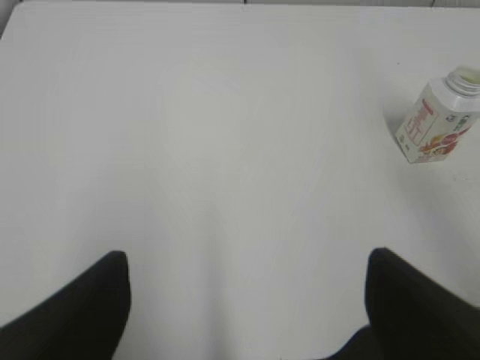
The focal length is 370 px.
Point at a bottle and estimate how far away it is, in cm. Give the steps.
Pixel: (445, 110)
Endpoints: (420, 96), (465, 133)
Size in pixels = sqrt((465 - 420)**2 + (133 - 96)**2) = 58 px
Physical size ~ 6.5 cm
Depth = focal length * physical size / size in pixels = 370 * 6.5 / 58 = 41.5 cm
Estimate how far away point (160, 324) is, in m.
0.334
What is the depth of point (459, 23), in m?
0.704
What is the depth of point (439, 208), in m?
0.432
